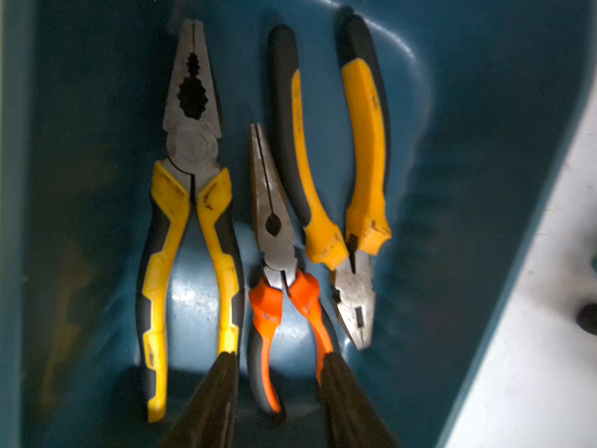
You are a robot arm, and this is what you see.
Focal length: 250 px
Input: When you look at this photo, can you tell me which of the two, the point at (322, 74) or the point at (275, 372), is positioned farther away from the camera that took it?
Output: It's the point at (275, 372).
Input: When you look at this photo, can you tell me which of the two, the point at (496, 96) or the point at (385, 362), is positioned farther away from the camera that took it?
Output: It's the point at (385, 362).
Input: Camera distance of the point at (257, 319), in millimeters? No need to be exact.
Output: It's about 130 millimeters away.
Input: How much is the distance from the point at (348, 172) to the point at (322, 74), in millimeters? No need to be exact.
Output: I'd say 49 millimeters.
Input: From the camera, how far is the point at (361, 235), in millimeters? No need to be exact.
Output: Maybe 135 millimeters.
